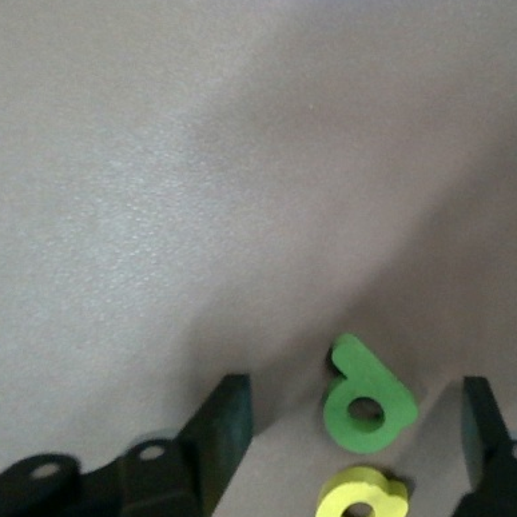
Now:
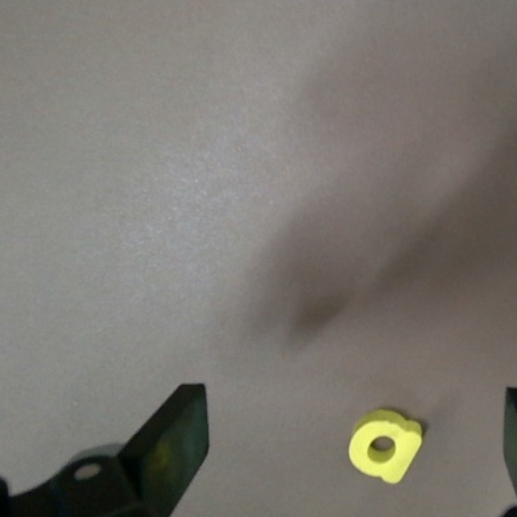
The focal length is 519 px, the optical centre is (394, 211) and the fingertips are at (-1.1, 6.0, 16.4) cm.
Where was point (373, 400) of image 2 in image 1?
[347, 456]
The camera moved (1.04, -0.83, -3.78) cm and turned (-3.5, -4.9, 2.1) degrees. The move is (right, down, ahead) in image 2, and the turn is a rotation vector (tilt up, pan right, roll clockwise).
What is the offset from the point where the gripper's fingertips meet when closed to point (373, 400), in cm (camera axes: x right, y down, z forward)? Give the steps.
Match in image 1: (347, 456)
Lens distortion: small
Without the rotation = (347, 456) rotated by (3.5, 4.9, -2.1) degrees = (400, 418)
Disparity in x = 400 - 373 = 27 px
Pixels from centre = 400 - 394 = 6 px
Depth = (focal length * move right - pixels from centre * move ahead) / disparity = (519 * 1.04 - 6 * (-3.78)) / 27 = (539.76 - (-22.68)) / 27 = 562.44 / 27 = 20.8 cm
Right of the camera = (x - centre x) * depth / focal length = (373 - 394) * 20.8 / 519 = -0.8 cm
Down from the camera = (y - centre y) * depth / focal length = (400 - 211) * 20.8 / 519 = 7.6 cm
Offset = (right, down, depth) - fingertips = (-0.8, 7.6, 20.8) - (-1.1, 6.0, 16.4) = (0.3, 1.6, 4.4) cm
Between the fingers? no
